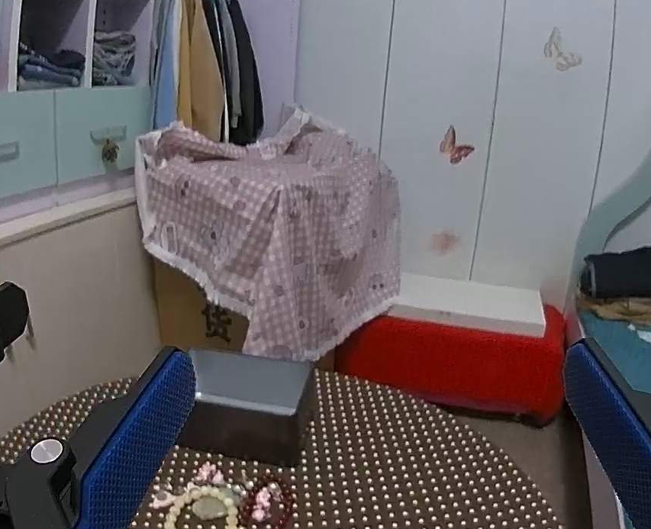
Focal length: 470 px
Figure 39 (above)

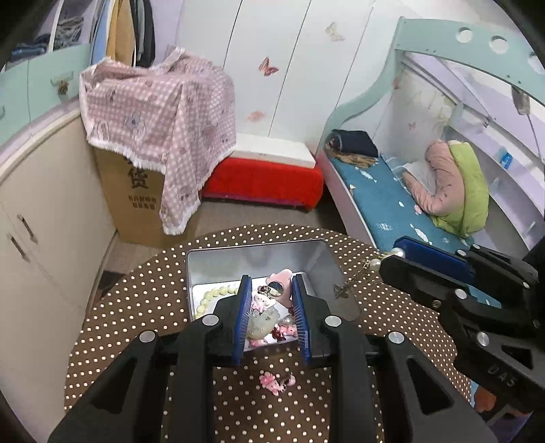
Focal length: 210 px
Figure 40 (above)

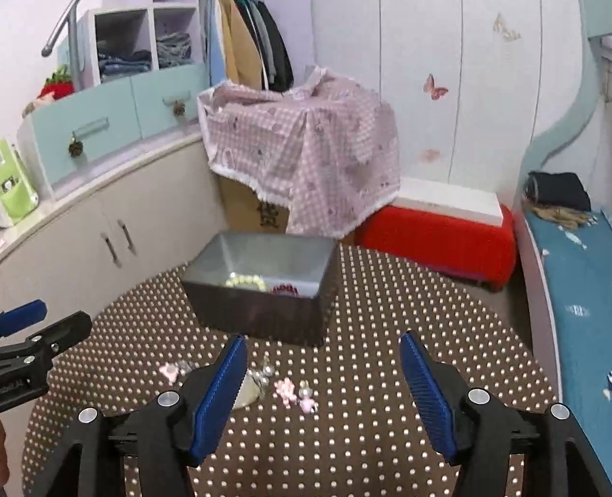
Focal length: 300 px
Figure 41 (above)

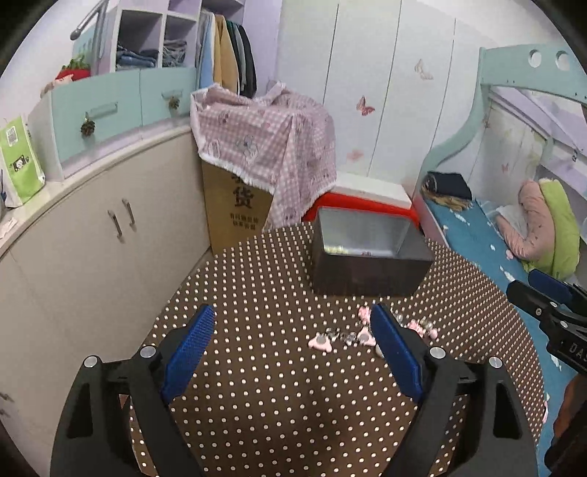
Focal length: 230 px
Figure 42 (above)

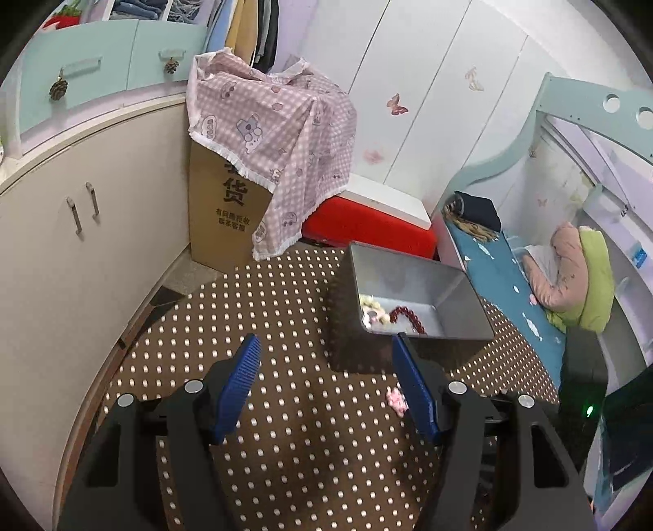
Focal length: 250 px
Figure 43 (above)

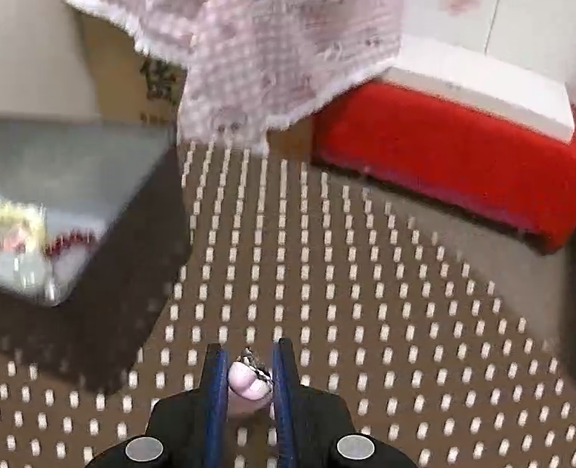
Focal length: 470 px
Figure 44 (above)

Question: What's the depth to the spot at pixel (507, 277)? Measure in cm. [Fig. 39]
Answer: Around 168.4 cm.

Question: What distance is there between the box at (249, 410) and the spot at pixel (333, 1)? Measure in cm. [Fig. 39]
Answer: About 161.9 cm, straight-line.

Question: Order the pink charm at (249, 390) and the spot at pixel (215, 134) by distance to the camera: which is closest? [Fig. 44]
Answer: I'd say the pink charm at (249, 390).

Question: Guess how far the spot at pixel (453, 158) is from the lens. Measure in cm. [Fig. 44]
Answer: The depth is 117.0 cm.

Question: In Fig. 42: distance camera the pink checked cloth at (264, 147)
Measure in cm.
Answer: 78.7 cm, roughly.

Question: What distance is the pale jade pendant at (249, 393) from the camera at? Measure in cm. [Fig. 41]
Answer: Estimated at 22.9 cm.

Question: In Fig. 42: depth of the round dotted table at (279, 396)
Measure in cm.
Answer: Approximately 17.2 cm.

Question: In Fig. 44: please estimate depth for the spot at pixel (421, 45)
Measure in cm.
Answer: Roughly 124.7 cm from the viewpoint.

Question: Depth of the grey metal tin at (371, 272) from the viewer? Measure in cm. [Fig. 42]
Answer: Somewhere near 24.6 cm.

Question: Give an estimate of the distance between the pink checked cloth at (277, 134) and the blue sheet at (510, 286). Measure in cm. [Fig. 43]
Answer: Looks like 123.1 cm.

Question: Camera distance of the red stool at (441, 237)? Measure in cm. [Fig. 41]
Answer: About 122.6 cm from the camera.

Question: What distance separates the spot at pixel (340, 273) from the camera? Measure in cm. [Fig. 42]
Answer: About 24.7 cm from the camera.

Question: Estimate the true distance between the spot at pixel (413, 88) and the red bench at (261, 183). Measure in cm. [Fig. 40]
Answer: Close to 142.3 cm.

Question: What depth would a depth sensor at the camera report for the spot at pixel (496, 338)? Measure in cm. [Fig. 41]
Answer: The camera is 25.2 cm from the spot at pixel (496, 338).

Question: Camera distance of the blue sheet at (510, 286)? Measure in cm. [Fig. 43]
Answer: The blue sheet at (510, 286) sits about 103.5 cm away.

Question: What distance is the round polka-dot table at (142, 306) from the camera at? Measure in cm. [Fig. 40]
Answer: It's about 18.6 cm away.

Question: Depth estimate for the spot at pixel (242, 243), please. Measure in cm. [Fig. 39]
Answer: The spot at pixel (242, 243) sits about 108.3 cm away.

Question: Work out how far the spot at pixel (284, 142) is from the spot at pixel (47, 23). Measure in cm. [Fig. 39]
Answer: They're about 92.2 cm apart.

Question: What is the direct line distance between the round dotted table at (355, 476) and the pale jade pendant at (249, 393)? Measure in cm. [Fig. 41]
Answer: Approximately 11.3 cm.

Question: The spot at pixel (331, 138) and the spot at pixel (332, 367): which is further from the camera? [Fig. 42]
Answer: The farther one is the spot at pixel (331, 138).

